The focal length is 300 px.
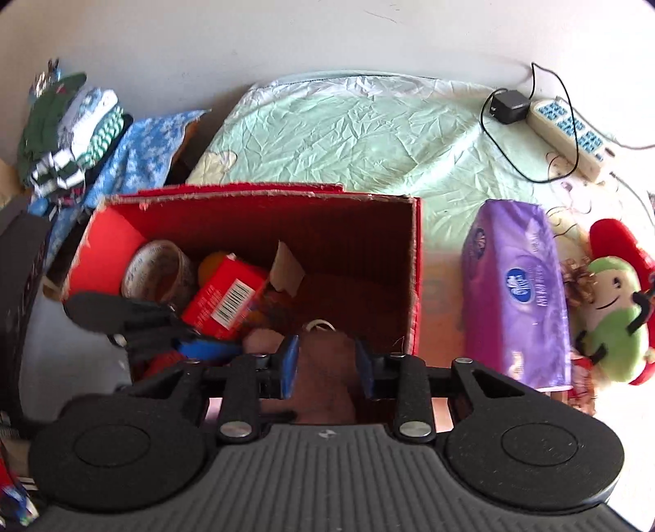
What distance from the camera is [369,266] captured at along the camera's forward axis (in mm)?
265

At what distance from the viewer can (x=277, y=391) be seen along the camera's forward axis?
8.9 cm

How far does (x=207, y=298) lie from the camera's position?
219 mm

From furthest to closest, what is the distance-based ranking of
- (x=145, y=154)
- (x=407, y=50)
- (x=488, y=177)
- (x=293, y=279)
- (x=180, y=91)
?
(x=180, y=91) → (x=145, y=154) → (x=407, y=50) → (x=488, y=177) → (x=293, y=279)

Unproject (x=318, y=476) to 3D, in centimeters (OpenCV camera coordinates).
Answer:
(-0.2, 3.6, 4.4)

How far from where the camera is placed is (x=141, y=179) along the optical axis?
446mm

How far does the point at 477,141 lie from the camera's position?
0.367 meters

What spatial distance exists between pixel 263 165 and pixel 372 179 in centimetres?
14.9

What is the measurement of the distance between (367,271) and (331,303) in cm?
4.6

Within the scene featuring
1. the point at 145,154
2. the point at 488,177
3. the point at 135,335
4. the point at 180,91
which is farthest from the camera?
the point at 180,91

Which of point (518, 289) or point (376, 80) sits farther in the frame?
point (376, 80)

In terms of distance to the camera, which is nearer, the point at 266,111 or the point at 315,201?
the point at 315,201

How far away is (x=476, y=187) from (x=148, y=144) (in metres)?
0.578

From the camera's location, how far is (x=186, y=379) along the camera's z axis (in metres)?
0.076

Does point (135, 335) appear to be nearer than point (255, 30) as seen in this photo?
Yes

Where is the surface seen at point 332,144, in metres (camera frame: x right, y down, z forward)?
(0.006, -0.166, 0.394)

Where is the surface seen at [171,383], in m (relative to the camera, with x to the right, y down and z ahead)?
(-0.047, 0.035, 0.078)

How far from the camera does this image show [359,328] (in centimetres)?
27.2

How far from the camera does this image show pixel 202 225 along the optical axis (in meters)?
0.248

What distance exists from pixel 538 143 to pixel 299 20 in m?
0.428

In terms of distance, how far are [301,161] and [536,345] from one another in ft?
1.114

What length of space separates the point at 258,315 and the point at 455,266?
0.198 meters

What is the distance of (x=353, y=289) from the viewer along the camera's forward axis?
28.9cm
